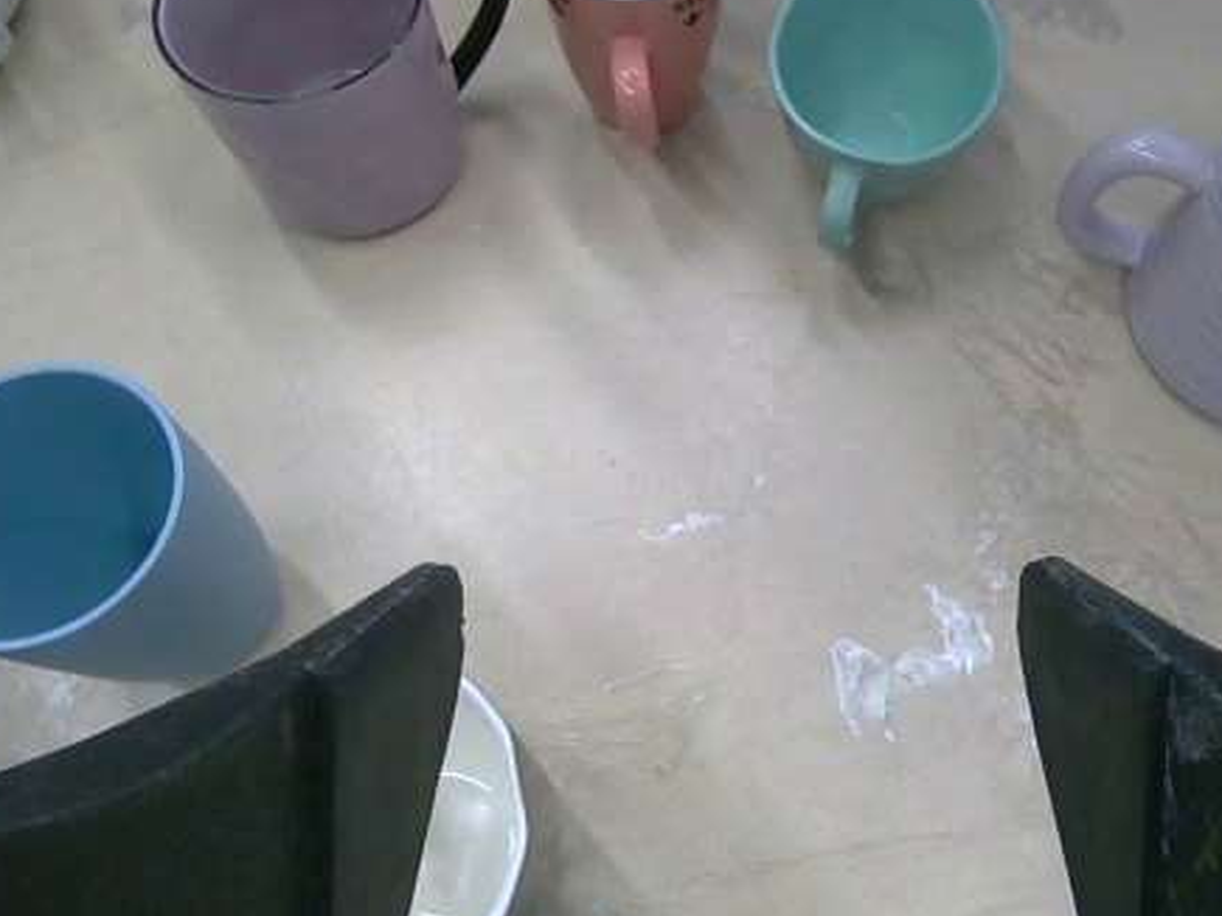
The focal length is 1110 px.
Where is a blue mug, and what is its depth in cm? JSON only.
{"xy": [57, 532], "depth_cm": 33.2}
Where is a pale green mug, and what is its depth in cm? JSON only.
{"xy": [886, 43], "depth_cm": 43.3}
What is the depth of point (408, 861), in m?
0.125
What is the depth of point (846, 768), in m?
0.363
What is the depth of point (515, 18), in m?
0.478
